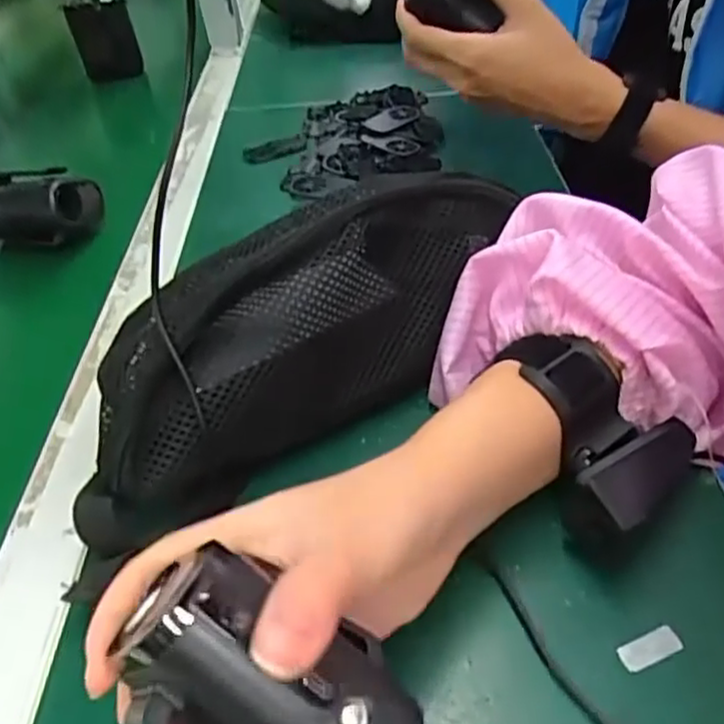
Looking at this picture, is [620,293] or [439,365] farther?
[439,365]

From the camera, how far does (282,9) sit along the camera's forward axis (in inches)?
32.80

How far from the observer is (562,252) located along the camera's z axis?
0.300 metres

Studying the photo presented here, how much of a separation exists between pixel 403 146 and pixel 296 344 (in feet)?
1.035

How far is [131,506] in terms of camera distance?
12.16 inches

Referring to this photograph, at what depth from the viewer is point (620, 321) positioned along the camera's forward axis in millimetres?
287

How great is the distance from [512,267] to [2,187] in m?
0.374

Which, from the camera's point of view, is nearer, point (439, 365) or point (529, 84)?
point (439, 365)

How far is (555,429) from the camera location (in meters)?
0.283

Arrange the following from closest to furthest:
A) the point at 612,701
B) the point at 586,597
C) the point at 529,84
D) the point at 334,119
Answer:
the point at 612,701, the point at 586,597, the point at 529,84, the point at 334,119

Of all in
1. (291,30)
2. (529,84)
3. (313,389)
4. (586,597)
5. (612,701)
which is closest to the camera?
(612,701)

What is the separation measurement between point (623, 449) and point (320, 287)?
0.154 metres

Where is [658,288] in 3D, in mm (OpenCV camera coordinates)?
(138, -34, 307)

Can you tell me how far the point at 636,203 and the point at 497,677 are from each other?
1.286 ft

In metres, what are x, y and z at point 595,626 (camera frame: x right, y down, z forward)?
(0.094, 0.106, 0.274)

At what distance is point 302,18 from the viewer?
0.812 m

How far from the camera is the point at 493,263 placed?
0.327m

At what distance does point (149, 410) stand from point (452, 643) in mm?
161

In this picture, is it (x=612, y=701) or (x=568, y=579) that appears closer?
(x=612, y=701)

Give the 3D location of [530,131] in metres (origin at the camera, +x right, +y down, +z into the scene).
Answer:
(0.137, -0.188, 0.536)

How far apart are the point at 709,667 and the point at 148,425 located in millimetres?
248

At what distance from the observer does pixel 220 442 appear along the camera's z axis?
31.7 centimetres

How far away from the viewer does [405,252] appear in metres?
0.351
